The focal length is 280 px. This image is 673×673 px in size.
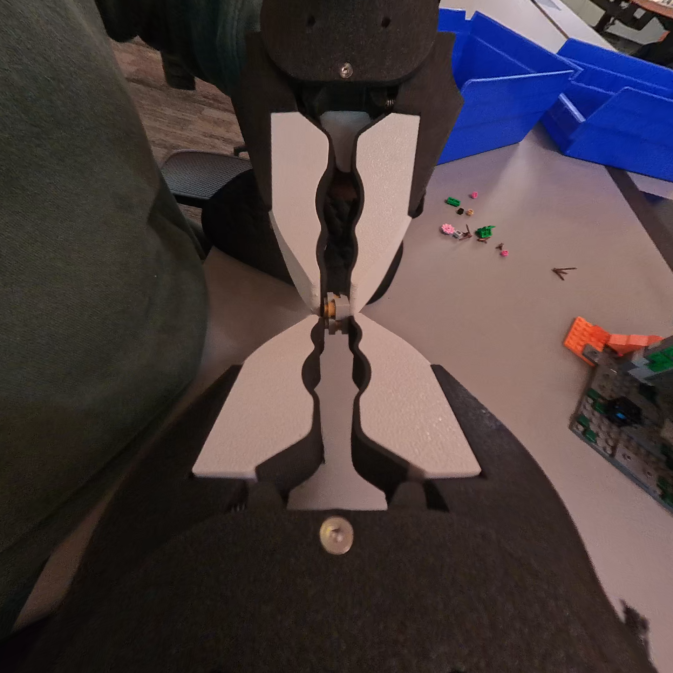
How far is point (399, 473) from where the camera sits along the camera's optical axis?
0.217ft

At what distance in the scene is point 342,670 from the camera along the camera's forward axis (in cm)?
3.7

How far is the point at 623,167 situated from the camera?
1.694ft

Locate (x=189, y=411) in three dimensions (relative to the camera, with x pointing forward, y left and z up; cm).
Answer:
(7.8, 4.1, -2.1)

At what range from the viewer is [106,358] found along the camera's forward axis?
5.39 inches

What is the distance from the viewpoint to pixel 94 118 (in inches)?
4.80

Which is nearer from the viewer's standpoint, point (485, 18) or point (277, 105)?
point (277, 105)

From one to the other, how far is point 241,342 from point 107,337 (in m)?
0.085

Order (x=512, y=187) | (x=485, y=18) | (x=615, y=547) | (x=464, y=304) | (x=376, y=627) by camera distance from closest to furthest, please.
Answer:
1. (x=376, y=627)
2. (x=615, y=547)
3. (x=464, y=304)
4. (x=512, y=187)
5. (x=485, y=18)

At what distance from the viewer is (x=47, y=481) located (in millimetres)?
116

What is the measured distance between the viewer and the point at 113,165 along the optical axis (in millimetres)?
134

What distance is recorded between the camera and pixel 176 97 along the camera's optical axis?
1683 mm

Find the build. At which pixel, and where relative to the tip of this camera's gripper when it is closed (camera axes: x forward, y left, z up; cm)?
(637, 407), offset (8.3, -24.2, -6.6)

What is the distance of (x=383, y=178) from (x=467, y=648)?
14.2 cm

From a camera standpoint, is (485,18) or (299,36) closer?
(299,36)

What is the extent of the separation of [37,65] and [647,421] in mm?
429

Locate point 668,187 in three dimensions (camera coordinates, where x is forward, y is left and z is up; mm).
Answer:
(523, -615, 275)

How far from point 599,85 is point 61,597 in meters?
0.999
